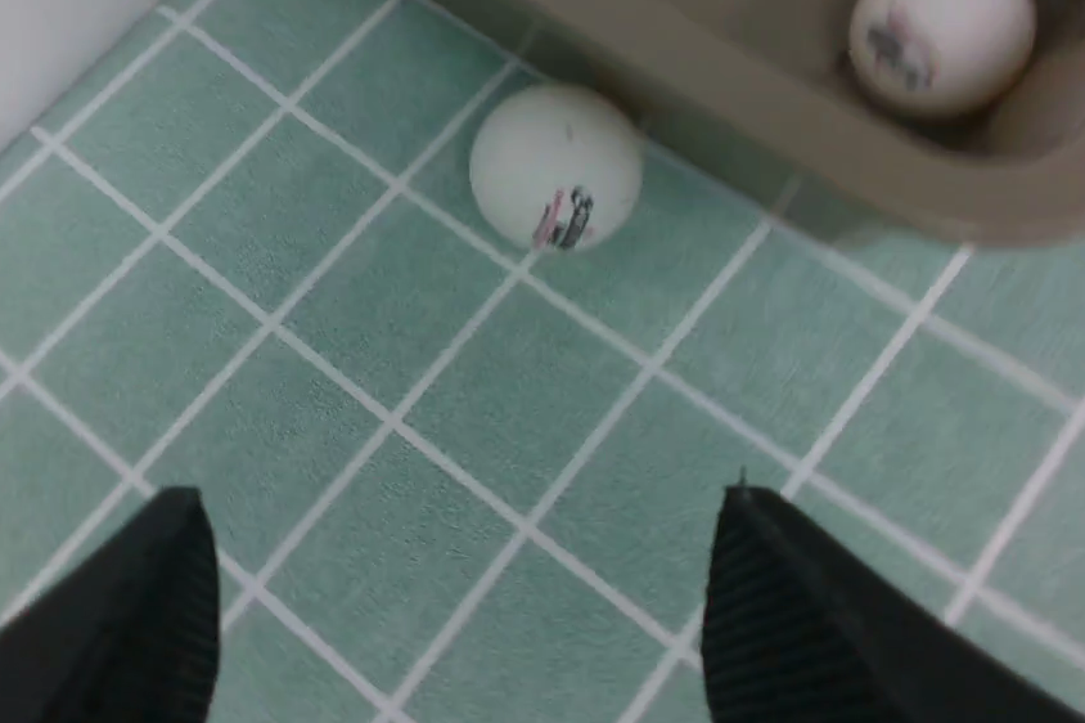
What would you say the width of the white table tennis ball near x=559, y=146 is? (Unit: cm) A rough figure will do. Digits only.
4
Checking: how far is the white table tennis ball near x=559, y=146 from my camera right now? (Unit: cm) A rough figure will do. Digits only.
29
